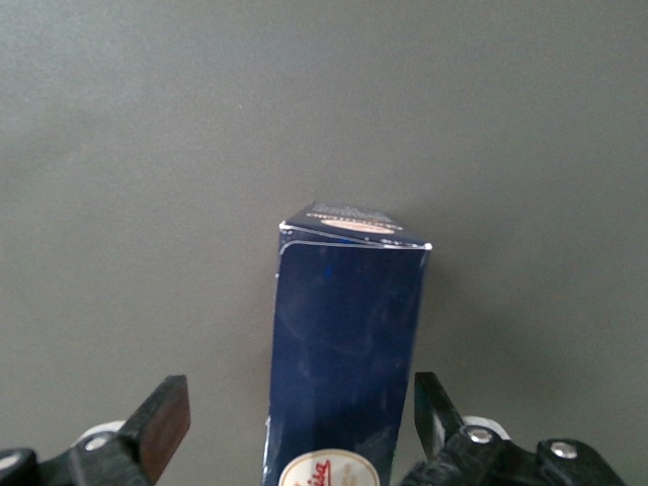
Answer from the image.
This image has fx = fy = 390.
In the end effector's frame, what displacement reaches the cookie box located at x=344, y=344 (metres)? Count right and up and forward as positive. 0.016, 0.037, -0.056
